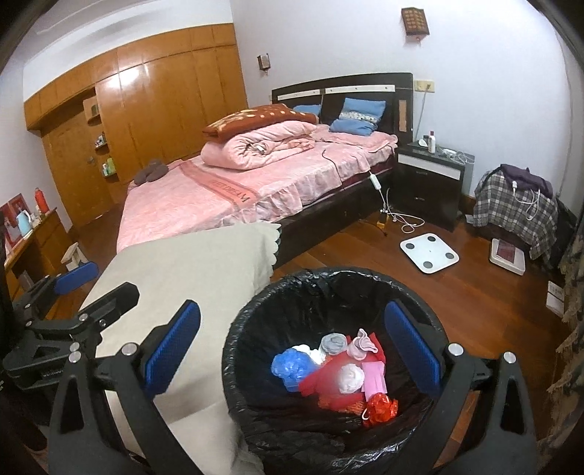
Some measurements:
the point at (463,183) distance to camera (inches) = 40
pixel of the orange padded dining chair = Not in frame.
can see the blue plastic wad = True.
